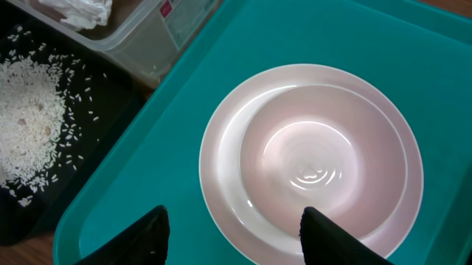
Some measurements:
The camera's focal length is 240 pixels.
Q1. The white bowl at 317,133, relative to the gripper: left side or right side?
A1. Right.

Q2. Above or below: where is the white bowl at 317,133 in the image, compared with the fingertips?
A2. Above.

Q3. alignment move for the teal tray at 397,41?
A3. Right 6.8 inches, up 2.1 inches.

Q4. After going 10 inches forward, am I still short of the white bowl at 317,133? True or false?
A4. False.

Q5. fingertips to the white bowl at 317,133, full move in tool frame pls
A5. Right 3.1 inches, down 1.0 inches, forward 5.3 inches.

